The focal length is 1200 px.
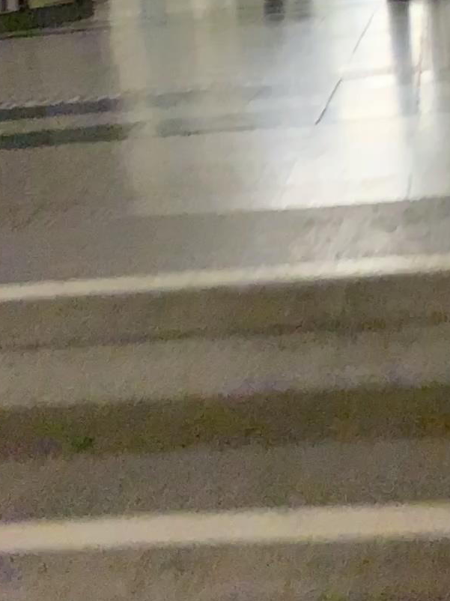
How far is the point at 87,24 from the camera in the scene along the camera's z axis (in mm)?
4221

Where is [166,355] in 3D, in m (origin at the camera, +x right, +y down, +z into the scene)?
(-0.07, 0.07, 1.49)

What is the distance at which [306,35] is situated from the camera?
339 cm

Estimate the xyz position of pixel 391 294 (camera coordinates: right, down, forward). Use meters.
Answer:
(0.20, -0.01, 1.43)

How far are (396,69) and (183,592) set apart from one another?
5.60 ft

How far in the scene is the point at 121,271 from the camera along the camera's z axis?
4.91 feet

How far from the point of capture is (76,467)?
1.36 meters

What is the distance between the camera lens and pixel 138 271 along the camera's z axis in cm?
149

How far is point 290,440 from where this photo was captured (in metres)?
1.36

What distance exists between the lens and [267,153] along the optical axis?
204 centimetres

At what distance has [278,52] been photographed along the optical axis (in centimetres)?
315

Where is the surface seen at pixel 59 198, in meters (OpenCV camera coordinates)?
(-0.26, -0.16, 1.89)

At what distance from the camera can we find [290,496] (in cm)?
123
